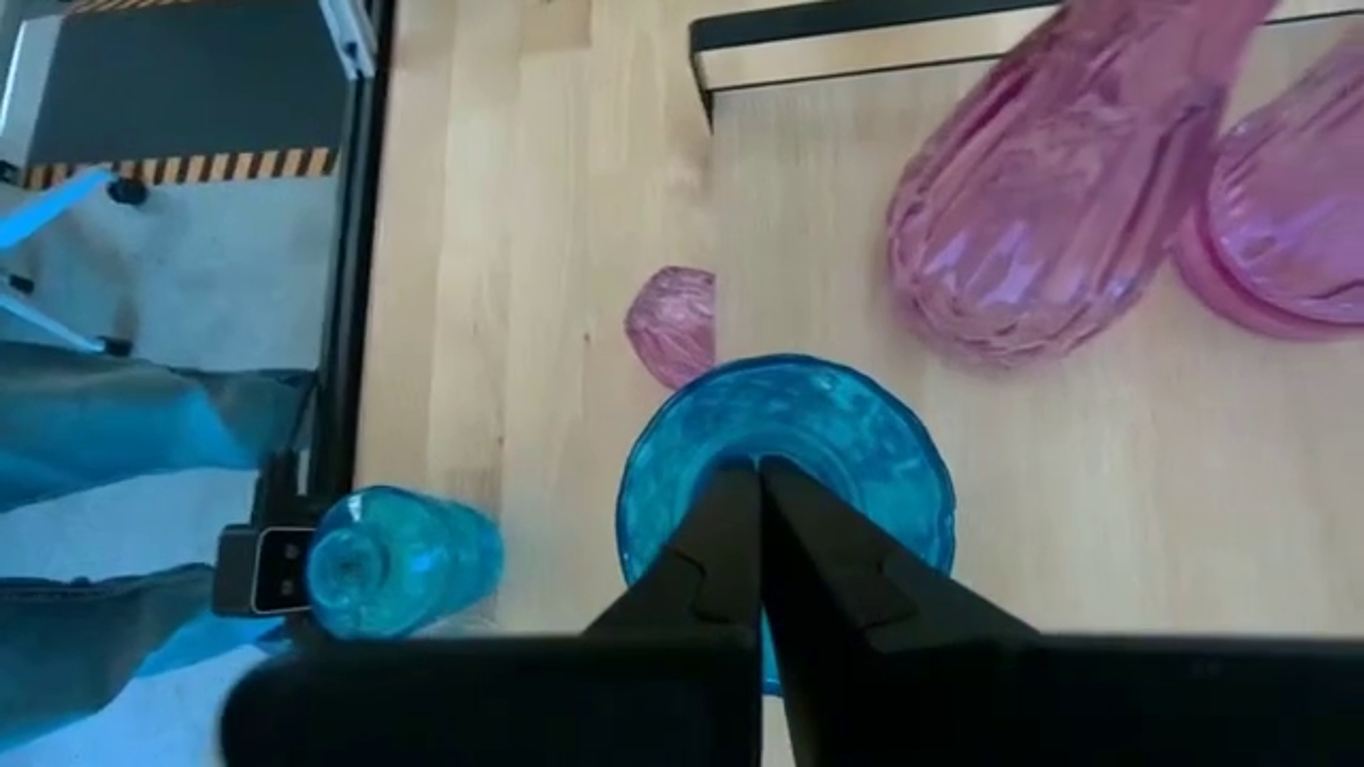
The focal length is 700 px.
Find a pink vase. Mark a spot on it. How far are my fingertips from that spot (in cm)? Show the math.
Where the fingertips would meet: at (745, 498), depth ≈ 10.9 cm
Pink vase: at (1053, 180), depth ≈ 14.1 cm
Forward = object depth − fingertip depth = 14.1 − 10.9 = 3.2 cm
Right of the fingertips ≈ 6.6 cm
Down from the fingertips ≈ -5.9 cm
Total distance = √(forward² + right² + down²) = √(3.2² + 6.6² + (-5.9)²) = 9.4 cm
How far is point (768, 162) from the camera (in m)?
0.233
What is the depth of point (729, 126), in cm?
23.9
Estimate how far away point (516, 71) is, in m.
0.435
